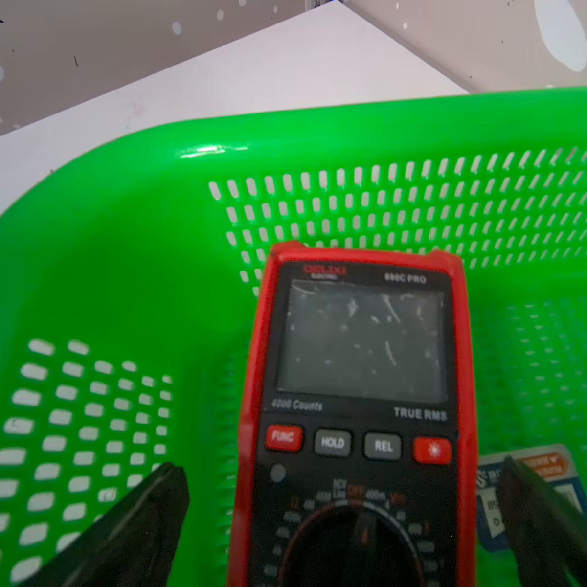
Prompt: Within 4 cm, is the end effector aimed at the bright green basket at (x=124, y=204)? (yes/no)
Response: no

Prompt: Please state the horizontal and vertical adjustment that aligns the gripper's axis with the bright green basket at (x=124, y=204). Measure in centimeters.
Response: 8.0 cm to the left, 6.0 cm up

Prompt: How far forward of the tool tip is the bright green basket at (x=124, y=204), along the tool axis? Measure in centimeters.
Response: ~5.7 cm

